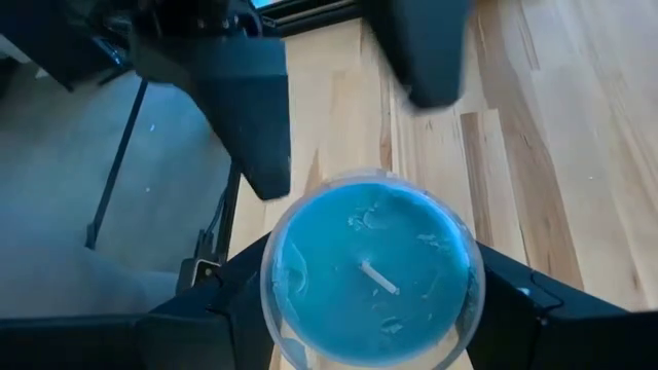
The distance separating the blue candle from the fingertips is 3.1 cm.
